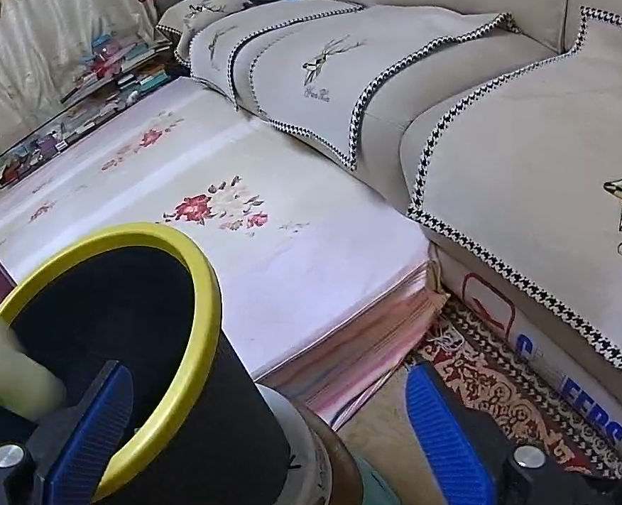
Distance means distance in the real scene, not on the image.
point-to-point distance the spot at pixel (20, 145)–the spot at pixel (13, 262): 123 centimetres
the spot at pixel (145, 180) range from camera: 148 centimetres
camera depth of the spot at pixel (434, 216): 72 centimetres
